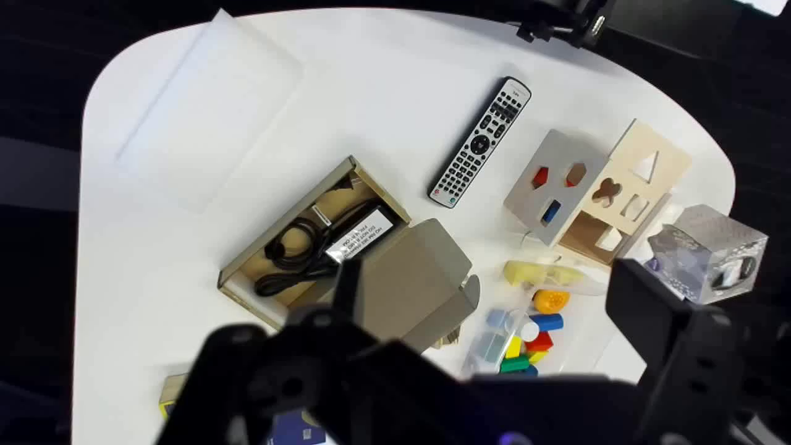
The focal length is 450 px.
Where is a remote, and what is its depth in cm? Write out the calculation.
Pixel: (507, 102)
Edge pixels: (438, 203), (520, 82)
Size in pixels = sqrt((520 - 438)^2 + (203 - 82)^2) = 146 px
True size: about 20.4 cm
Distance = focal length * true size / size in pixels = 450 * 20.4 / 146 = 62.9 cm
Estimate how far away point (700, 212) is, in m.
0.83
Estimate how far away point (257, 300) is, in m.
0.68
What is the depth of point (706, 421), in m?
0.07
